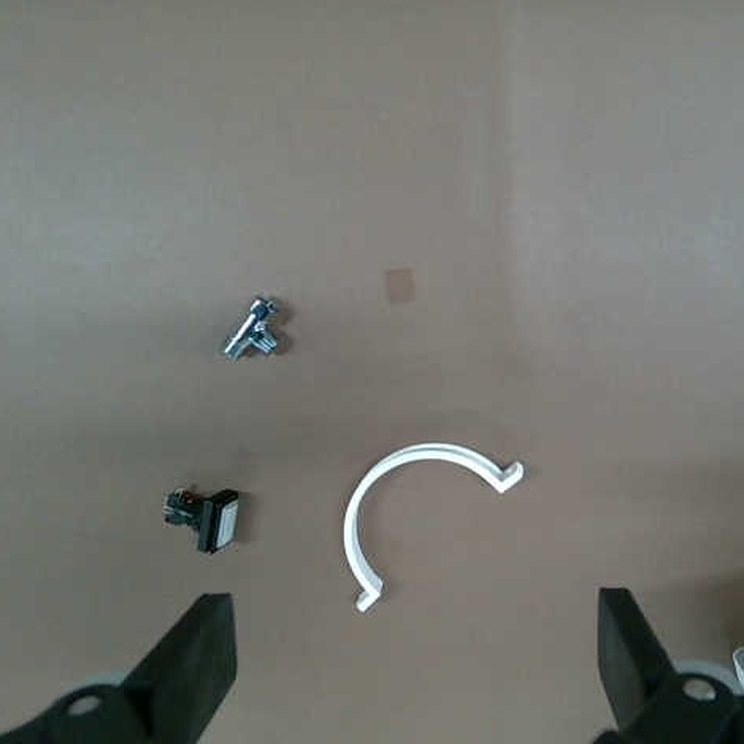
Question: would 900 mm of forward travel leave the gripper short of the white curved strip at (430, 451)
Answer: no

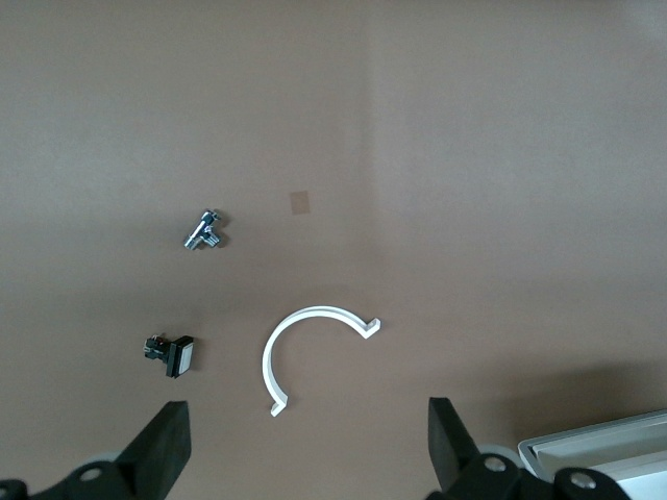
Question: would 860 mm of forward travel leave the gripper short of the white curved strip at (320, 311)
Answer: no

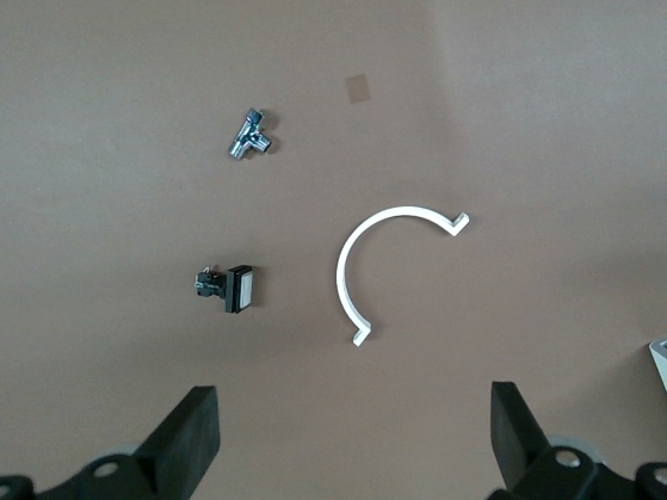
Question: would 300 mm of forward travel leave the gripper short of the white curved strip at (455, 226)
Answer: yes

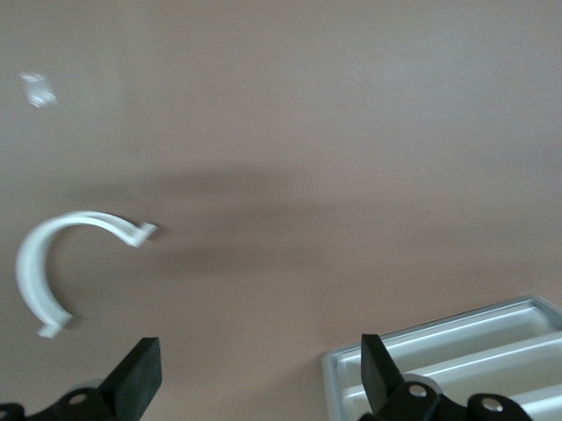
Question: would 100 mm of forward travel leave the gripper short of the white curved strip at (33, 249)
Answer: yes

